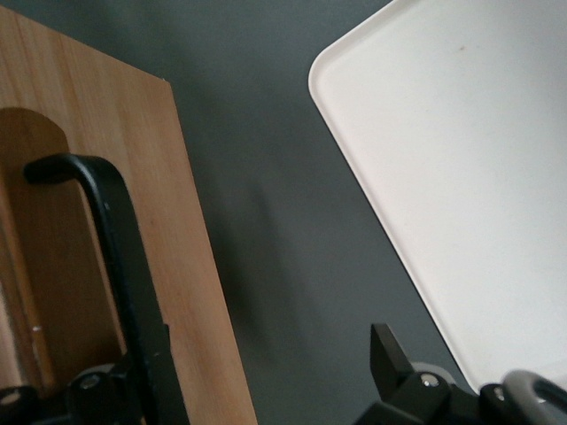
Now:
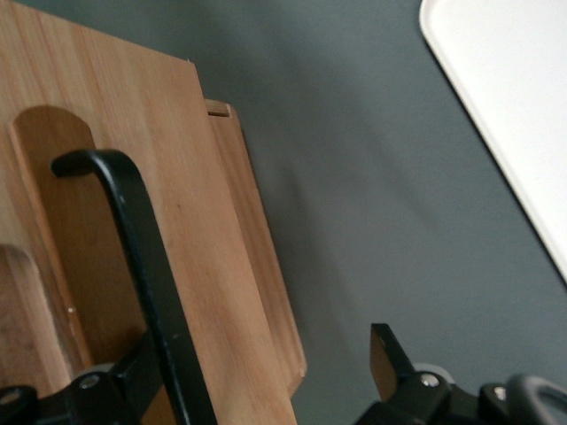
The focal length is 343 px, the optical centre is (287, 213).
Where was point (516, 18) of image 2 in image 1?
[384, 92]
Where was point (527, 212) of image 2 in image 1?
[401, 255]
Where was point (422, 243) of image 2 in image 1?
[317, 281]
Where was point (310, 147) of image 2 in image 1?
[220, 191]
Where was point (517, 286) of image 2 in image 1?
[397, 321]
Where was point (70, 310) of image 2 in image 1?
moved
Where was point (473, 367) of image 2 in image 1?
[364, 397]
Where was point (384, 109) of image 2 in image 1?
[284, 160]
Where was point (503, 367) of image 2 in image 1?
hidden
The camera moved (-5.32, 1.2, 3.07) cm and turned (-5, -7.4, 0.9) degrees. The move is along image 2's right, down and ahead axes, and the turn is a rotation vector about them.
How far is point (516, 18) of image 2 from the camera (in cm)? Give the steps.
Same point in image 1: (384, 92)
Lens distortion: small
Corrected for the turn = (384, 92) rotated by (5, 7.4, -0.9) degrees = (436, 48)
Disparity in x = 436 - 516 = -80 px
Pixels from centre = 436 - 287 = 149 px
Depth = (focal length * move right - pixels from centre * move ahead) / disparity = (343 * (-5.32) - 149 * 3.07) / (-80) = (-1824.76 - 457.43) / (-80) = -2282.19 / (-80) = 28.5 cm
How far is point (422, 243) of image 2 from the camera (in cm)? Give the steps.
Same point in image 1: (317, 281)
Lens distortion: small
Corrected for the turn = (317, 281) rotated by (5, 7.4, -0.9) degrees = (363, 251)
Disparity in x = 363 - 422 = -59 px
Pixels from centre = 363 - 287 = 76 px
Depth = (focal length * move right - pixels from centre * move ahead) / disparity = (343 * (-5.32) - 76 * 3.07) / (-59) = (-1824.76 - 233.32) / (-59) = -2058.08 / (-59) = 34.9 cm
